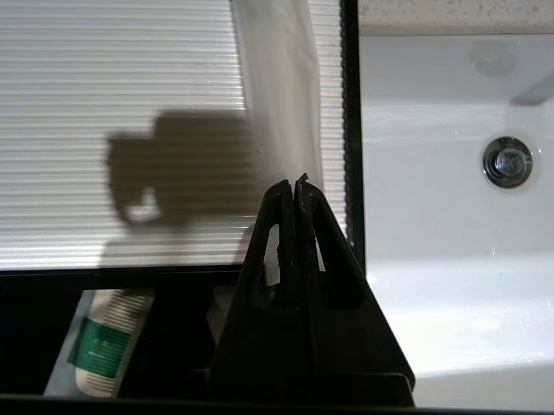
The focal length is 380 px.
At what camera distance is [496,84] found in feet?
1.272

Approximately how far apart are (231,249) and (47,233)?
0.085 metres

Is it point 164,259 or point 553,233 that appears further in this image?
point 553,233

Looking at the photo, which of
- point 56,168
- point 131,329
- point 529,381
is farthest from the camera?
point 529,381

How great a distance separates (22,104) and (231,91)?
0.100 m

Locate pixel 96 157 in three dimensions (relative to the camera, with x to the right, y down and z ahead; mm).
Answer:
(-86, -24, 175)

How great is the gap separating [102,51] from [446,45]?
0.290 metres

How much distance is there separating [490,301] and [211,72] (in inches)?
15.54

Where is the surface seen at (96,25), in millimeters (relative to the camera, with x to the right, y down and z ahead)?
(-90, -91, 184)

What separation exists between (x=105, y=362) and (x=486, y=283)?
397 mm

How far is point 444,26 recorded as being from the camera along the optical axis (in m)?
0.316

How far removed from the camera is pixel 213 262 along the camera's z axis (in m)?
0.178

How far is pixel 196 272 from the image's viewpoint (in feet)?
0.578

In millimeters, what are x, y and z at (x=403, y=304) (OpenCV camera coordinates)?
(135, 104, 407)

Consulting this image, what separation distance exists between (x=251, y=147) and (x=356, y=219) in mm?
61

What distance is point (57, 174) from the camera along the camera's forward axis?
17.2 centimetres

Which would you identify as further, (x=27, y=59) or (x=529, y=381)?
(x=529, y=381)

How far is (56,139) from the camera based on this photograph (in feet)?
0.571

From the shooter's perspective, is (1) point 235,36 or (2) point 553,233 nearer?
(1) point 235,36

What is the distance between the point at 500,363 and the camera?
0.400 metres

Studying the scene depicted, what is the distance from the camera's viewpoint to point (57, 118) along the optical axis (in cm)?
17.5

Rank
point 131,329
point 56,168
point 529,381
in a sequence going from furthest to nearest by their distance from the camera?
1. point 529,381
2. point 131,329
3. point 56,168

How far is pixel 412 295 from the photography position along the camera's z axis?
41.2cm
